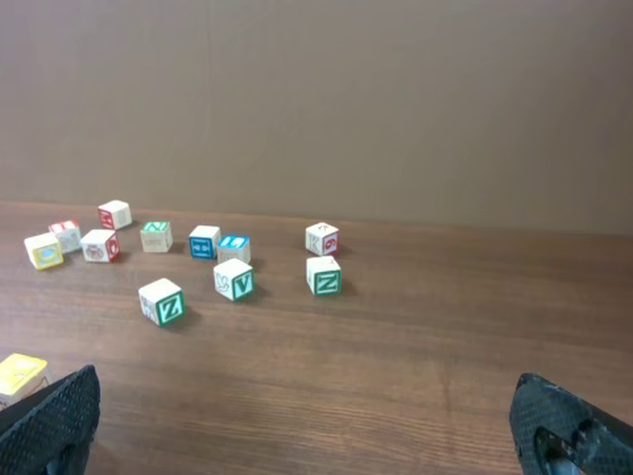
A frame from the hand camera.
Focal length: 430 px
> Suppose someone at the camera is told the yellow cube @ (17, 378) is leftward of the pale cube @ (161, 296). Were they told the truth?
yes
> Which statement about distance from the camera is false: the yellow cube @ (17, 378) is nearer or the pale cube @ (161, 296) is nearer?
the pale cube is nearer
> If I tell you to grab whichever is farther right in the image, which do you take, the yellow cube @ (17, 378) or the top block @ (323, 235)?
the top block
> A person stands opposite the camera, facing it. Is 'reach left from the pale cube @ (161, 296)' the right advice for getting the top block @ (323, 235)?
yes
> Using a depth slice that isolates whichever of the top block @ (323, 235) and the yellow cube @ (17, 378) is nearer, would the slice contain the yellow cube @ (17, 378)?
yes
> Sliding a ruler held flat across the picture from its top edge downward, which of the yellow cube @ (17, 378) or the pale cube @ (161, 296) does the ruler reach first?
the pale cube
